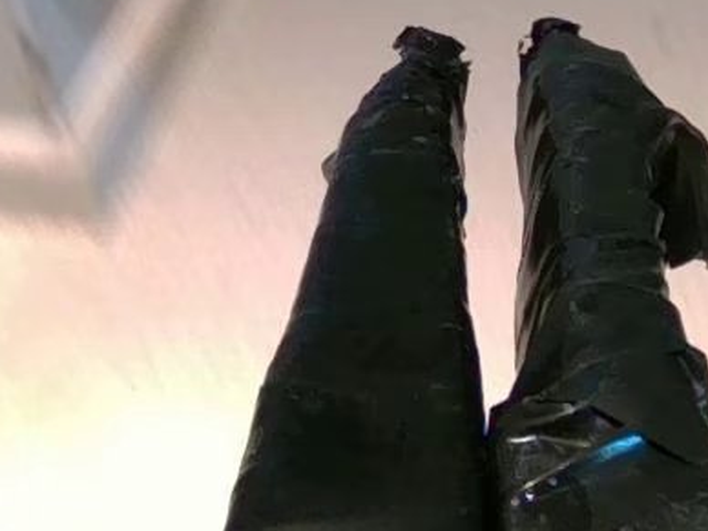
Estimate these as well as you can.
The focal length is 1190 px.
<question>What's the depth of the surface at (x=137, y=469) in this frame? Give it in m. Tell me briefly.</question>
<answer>About 0.439 m.</answer>
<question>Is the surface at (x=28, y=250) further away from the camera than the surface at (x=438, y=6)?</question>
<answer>no</answer>
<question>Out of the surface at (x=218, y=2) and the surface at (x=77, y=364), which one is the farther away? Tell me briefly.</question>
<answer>I think the surface at (x=218, y=2).</answer>
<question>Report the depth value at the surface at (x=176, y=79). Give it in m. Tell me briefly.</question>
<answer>0.584 m from the camera.</answer>
